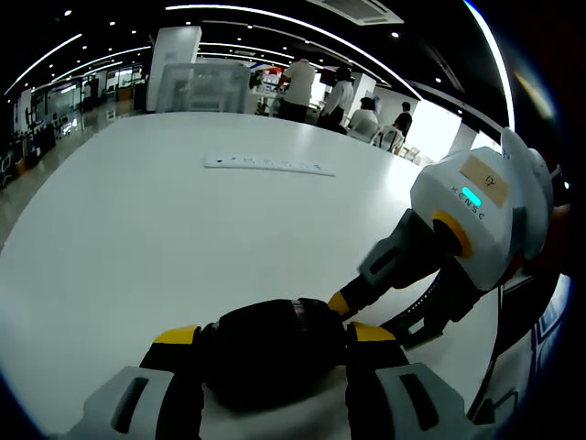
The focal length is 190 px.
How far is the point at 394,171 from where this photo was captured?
0.671 m

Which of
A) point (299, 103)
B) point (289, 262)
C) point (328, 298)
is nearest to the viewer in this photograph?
point (328, 298)

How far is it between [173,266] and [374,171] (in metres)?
0.605

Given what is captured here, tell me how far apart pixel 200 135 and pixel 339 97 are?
237.8 centimetres

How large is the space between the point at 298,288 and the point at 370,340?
115mm

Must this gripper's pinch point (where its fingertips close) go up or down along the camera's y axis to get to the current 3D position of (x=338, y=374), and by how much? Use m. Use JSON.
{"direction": "down", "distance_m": 0.064}

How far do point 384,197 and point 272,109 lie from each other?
122.94 inches

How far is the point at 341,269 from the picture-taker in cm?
22.2

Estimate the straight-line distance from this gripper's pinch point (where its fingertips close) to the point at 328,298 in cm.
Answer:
8.7

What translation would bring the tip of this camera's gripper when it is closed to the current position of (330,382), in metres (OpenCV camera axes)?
(0.038, 0.068, 0.008)

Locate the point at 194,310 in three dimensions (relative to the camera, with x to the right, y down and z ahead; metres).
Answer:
(-0.074, 0.067, 0.145)

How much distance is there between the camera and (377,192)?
0.433 meters

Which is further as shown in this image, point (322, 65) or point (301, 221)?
point (322, 65)

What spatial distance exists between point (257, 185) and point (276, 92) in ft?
10.884

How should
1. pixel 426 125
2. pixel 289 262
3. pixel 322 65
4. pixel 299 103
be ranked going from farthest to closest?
pixel 426 125 > pixel 322 65 > pixel 299 103 > pixel 289 262

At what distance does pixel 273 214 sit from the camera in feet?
0.866

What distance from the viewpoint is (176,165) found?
0.298m

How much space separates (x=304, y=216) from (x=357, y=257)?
3.70 inches

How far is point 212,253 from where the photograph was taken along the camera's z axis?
19.3cm

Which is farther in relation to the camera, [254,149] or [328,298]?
[254,149]

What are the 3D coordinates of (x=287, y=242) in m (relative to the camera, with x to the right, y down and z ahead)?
(0.008, 0.013, 0.232)

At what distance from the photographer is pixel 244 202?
26.7 centimetres

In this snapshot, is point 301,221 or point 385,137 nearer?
point 301,221

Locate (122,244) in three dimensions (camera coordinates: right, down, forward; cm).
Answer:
(-17.6, 1.4, 16.4)

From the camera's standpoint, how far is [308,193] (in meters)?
0.328

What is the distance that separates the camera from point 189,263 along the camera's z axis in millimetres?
177

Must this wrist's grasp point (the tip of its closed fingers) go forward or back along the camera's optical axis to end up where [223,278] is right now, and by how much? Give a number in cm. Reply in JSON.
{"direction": "forward", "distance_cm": 6.1}
